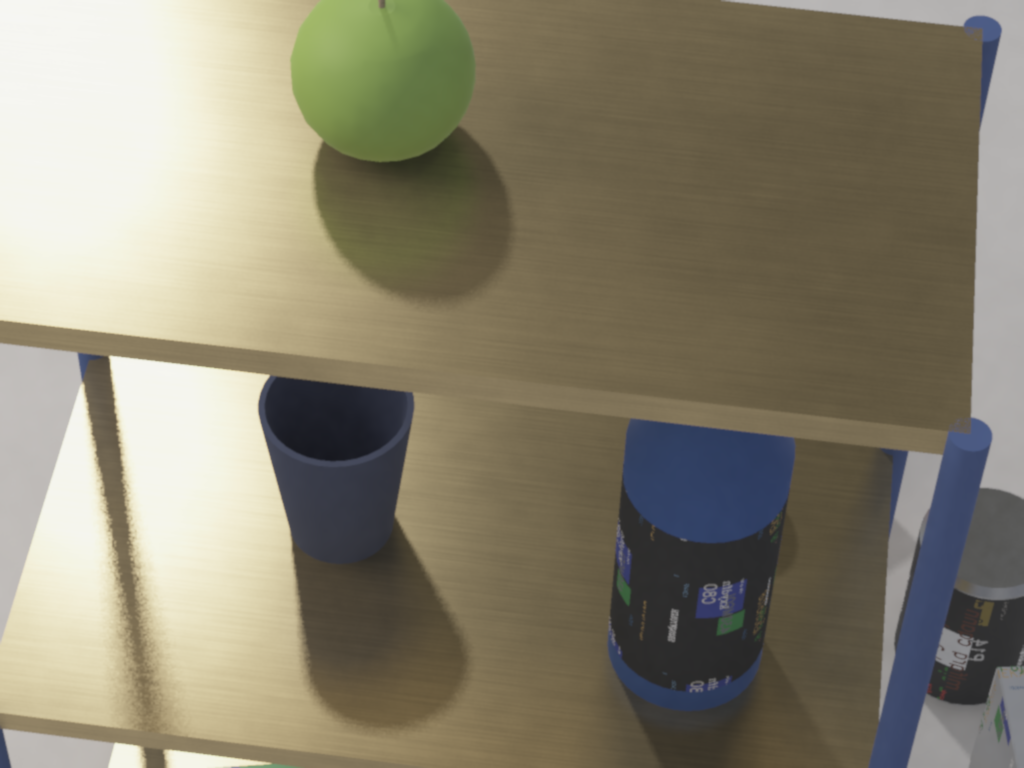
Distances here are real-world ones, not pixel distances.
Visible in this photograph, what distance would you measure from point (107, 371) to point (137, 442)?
46 mm

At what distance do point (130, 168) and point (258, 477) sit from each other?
26.8 cm

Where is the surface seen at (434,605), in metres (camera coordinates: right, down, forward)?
(-0.034, 0.098, 1.171)

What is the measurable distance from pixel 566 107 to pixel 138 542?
1.042 feet

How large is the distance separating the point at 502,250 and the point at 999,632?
0.555 m

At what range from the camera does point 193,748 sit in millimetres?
1132

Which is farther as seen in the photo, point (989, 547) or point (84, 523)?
point (989, 547)

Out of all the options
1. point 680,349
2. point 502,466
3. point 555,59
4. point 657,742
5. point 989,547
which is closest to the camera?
point 680,349

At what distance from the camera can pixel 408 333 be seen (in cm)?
92.9

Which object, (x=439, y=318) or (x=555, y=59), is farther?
(x=555, y=59)

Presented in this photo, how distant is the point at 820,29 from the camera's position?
1.034m

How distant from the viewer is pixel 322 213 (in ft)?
3.166

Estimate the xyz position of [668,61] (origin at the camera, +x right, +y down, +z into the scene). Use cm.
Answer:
(6.0, -12.4, 102.1)

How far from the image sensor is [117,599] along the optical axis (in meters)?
1.169

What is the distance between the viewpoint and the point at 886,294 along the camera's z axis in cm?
94.6

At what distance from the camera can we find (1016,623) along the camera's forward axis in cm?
140.7

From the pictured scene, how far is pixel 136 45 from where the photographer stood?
101.9cm
